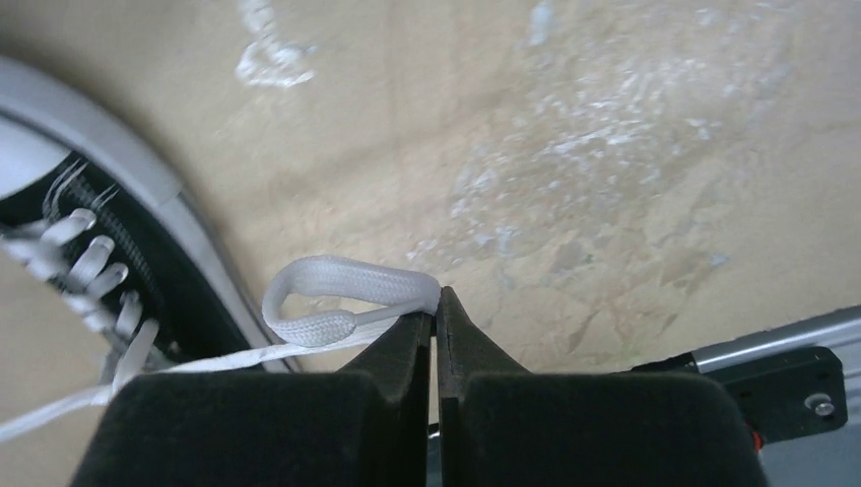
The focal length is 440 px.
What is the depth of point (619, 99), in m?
0.186
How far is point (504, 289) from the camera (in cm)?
24.5
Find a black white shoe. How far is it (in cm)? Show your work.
Pixel: (103, 230)
Edges: (54, 285), (168, 170)
Size in pixels = √((168 - 54)² + (285 - 170)²) = 162 px
Actual size ≈ 7.3 cm
Distance from the camera = focal length × actual size / size in pixels = 440 × 7.3 / 162 = 19.8 cm
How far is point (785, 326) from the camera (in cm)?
24.6
